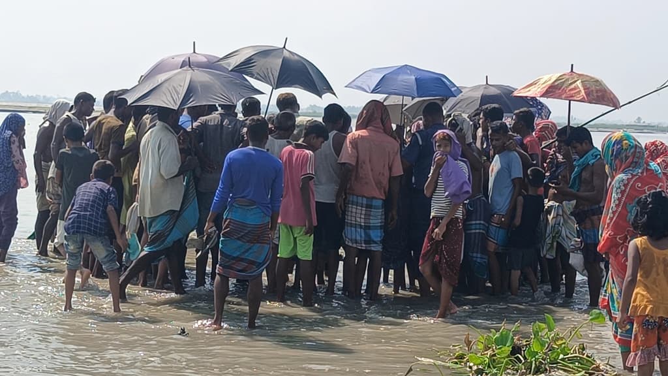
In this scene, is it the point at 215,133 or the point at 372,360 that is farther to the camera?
the point at 215,133

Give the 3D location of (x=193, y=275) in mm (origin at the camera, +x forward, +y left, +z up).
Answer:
(9594, 1581, -986)

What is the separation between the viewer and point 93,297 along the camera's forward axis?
8188 millimetres

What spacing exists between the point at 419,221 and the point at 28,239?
5.96 metres

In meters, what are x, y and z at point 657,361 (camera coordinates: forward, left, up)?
(6.34, -2.40, -1.29)

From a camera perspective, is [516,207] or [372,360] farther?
[516,207]

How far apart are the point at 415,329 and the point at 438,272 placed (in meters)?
0.62

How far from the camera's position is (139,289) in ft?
28.3

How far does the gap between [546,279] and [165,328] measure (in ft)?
15.0

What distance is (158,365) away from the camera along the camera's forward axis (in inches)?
238

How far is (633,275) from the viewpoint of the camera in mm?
5410

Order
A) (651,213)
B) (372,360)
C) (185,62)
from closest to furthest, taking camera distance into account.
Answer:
(651,213) → (372,360) → (185,62)

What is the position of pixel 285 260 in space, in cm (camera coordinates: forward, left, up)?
(809, 46, -69)

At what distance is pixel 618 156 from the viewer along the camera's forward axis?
598 cm

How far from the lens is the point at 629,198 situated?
5859 millimetres

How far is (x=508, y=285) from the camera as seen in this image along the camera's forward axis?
351 inches

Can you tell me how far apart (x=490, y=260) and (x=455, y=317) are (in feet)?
3.73

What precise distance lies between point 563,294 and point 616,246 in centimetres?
338

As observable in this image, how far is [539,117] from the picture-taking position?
12188mm

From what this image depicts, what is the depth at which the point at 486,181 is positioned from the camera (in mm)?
8820

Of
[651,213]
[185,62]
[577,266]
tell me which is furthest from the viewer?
[185,62]

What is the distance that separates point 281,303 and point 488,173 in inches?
99.7

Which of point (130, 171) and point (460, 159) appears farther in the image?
point (130, 171)
